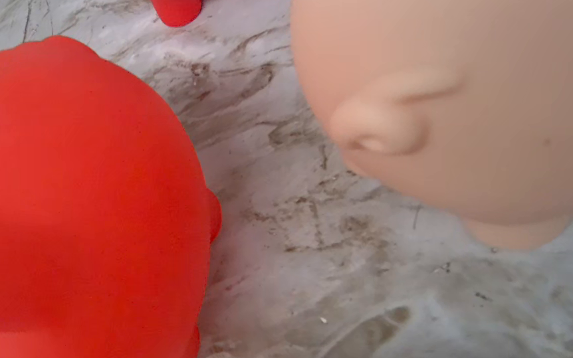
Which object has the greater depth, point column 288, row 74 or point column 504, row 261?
point column 288, row 74
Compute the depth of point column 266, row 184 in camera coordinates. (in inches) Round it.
approx. 7in
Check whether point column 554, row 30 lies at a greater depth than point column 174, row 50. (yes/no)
no
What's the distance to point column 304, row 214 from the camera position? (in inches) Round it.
approx. 7in
